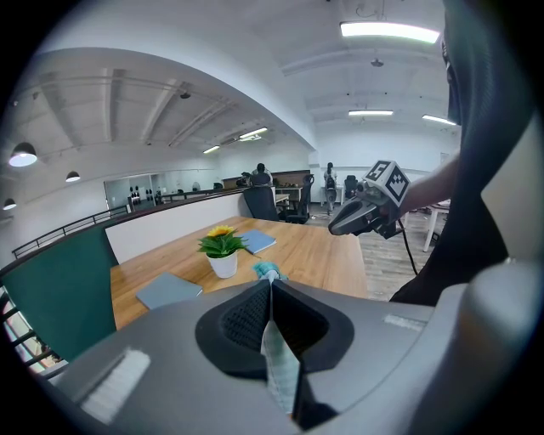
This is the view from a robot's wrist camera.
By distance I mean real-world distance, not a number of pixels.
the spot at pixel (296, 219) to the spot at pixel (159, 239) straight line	1.63 metres
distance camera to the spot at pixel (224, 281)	0.40 metres
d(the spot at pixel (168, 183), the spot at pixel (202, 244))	6.58 metres
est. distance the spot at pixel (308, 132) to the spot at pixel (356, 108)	1.81 metres
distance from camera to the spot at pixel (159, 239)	0.63 metres
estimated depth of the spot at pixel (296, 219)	1.87 metres
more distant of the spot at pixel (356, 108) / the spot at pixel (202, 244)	the spot at pixel (356, 108)
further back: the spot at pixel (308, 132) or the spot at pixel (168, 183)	the spot at pixel (168, 183)
